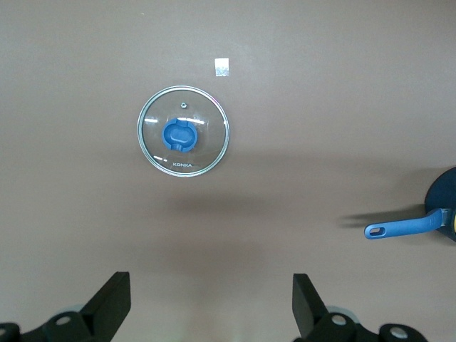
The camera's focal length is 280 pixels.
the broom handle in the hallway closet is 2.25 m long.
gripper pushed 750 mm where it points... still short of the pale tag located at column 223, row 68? Nope.
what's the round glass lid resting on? the glass lid is resting on a plain pale grey surface.
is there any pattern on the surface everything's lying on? no, it's plain and smooth
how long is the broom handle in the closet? the broom handle is 2.25 m long.
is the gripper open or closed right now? it's open
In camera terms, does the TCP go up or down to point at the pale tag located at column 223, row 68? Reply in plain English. Judging by the wrist camera, the tool tip reaches alignment with the pale tag located at column 223, row 68 by moving up.
